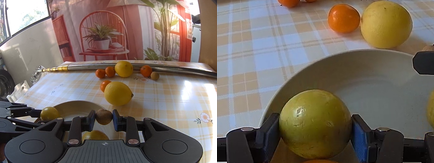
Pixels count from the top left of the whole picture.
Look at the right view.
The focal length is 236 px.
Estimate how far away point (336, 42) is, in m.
0.28
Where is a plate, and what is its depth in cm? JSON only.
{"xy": [380, 70], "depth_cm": 22.1}
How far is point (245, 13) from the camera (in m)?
0.32
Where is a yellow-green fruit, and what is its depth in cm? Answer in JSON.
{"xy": [315, 123], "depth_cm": 12.5}
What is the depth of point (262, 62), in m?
0.25
